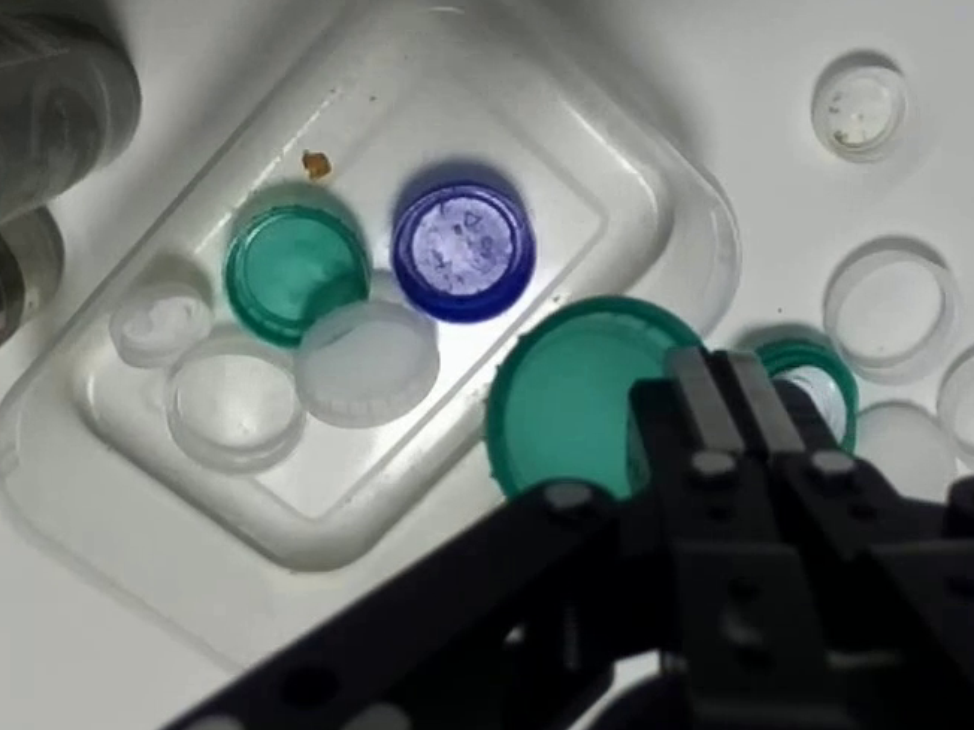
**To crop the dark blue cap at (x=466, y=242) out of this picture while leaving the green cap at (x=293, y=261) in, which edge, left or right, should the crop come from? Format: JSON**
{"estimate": "right"}

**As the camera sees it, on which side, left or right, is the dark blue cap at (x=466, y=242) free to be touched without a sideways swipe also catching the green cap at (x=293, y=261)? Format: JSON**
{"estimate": "right"}

